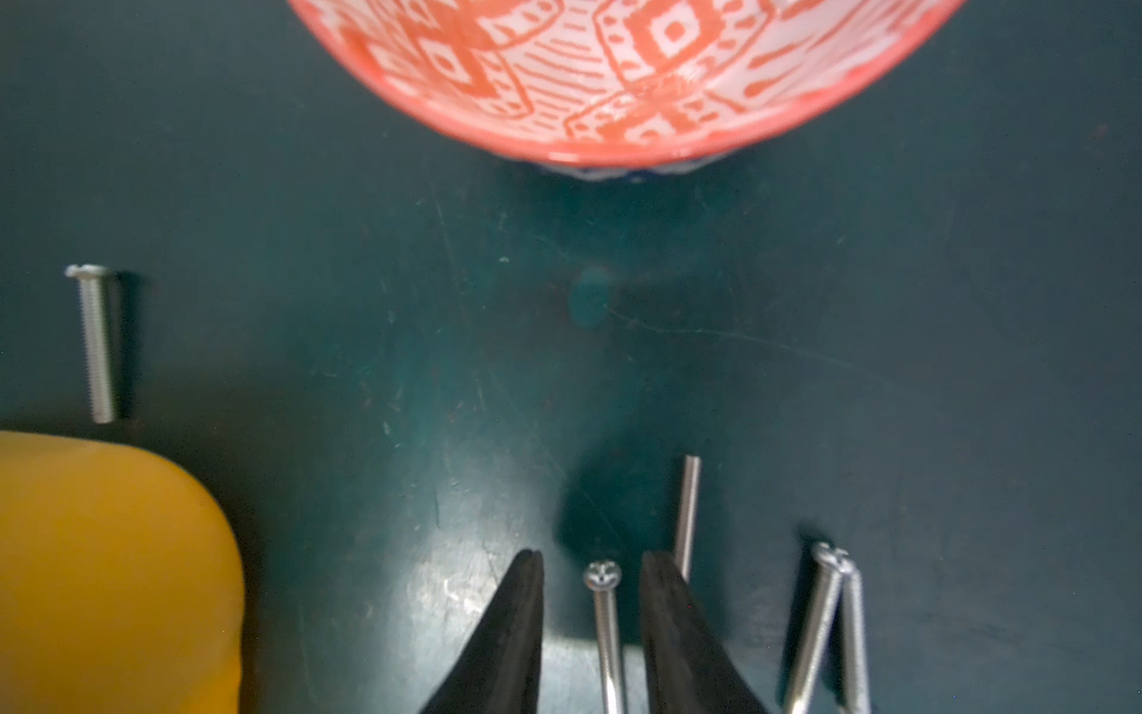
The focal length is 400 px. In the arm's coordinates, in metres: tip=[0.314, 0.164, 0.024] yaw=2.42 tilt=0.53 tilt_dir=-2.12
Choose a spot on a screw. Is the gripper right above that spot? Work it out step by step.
Screw: pixel (609, 630)
Going straight down, the gripper lands at: (587, 555)
Error right in the image ≈ 0.006 m
Error up in the image ≈ -0.017 m
Image right, in the arm's axes = (cos(yaw), sin(yaw)) = (cos(2.42), sin(2.42)) = (-0.751, 0.661)
Image up, in the arm's axes = (-sin(yaw), cos(yaw)) = (-0.661, -0.751)
Move = error right × image right + error up × image up = 0.006 × (-0.751, 0.661) + (-0.017) × (-0.661, -0.751) = (0.007, 0.017) m
New position = tip + move = (0.314, 0.164) + (0.007, 0.017) = (0.321, 0.181) m
Length of the move = √(0.007² + 0.017²) = 0.018 m
Lined up (within 0.02 m)? 0.018 < 0.02, so yes
